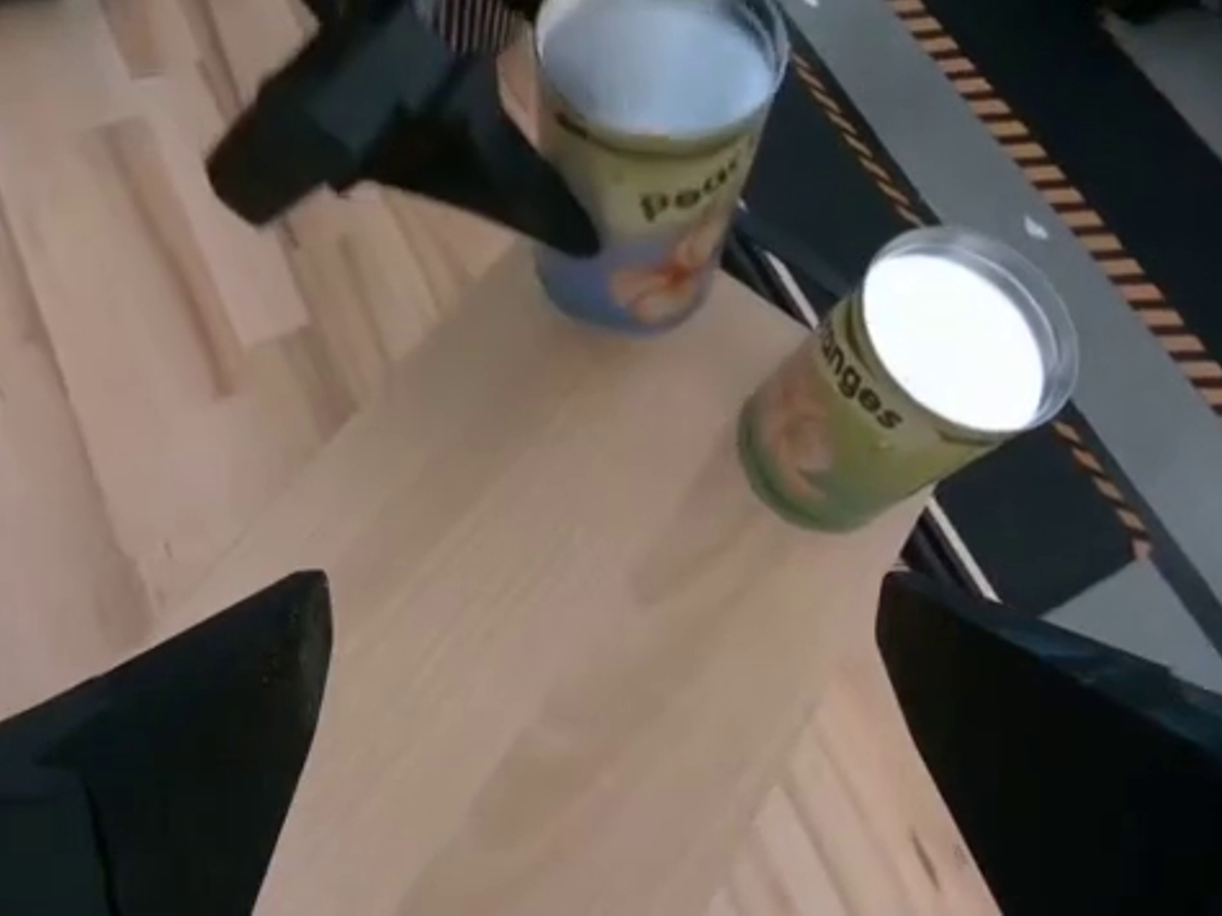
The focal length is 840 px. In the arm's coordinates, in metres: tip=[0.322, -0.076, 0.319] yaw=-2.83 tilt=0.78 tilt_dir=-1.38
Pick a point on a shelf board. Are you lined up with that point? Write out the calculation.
Shelf board: pixel (569, 662)
Where the gripper would land if lowered straight down: (501, 737)
Error right in the picture ≈ 0.023 m
Error up in the picture ≈ 0.025 m
Picture right, in the arm's axes = (cos(yaw), sin(yaw)) = (cos(-2.83), sin(-2.83)) = (-0.952, -0.307)
Picture up, in the arm's axes = (-sin(yaw), cos(yaw)) = (0.307, -0.952)
Move = error right * picture right + error up * picture up = 0.023 * (-0.952, -0.307) + 0.025 * (0.307, -0.952) = (-0.014, -0.031) m
Goal = tip + move = (0.322, -0.076) + (-0.014, -0.031) = (0.308, -0.107) m
Length of the move = sqrt((-0.014)^2 + (-0.031)^2) = 0.034 m
Lined up (within 0.02 m)? 0.034 >= 0.02, so no
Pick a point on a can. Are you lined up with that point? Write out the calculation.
Can: pixel (649, 158)
Where the gripper would land if lowered straight down: (501, 737)
Error right in the picture ≈ 0.028 m
Error up in the picture ≈ 0.143 m
Picture right, in the arm's axes = (cos(yaw), sin(yaw)) = (cos(-2.83), sin(-2.83)) = (-0.952, -0.307)
Picture up, in the arm's axes = (-sin(yaw), cos(yaw)) = (0.307, -0.952)
Move = error right * picture right + error up * picture up = 0.028 * (-0.952, -0.307) + 0.143 * (0.307, -0.952) = (0.017, -0.145) m
Goal = tip + move = (0.322, -0.076) + (0.017, -0.145) = (0.339, -0.221) m
Length of the move = sqrt(0.017^2 + (-0.145)^2) = 0.146 m
Lined up (within 0.02 m)? 0.146 >= 0.02, so no
